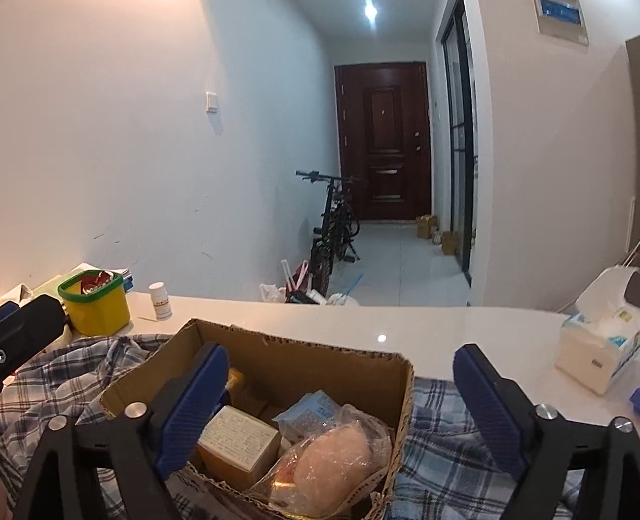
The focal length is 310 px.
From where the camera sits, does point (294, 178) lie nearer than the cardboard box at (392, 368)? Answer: no
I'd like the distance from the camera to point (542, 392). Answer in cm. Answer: approx. 25.5 cm
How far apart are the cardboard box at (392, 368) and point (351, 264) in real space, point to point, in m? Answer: approx. 2.540 m
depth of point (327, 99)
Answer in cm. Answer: approx. 331.5 cm
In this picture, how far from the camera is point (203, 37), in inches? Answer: approx. 42.0 in
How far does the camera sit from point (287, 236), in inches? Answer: approx. 88.0 in
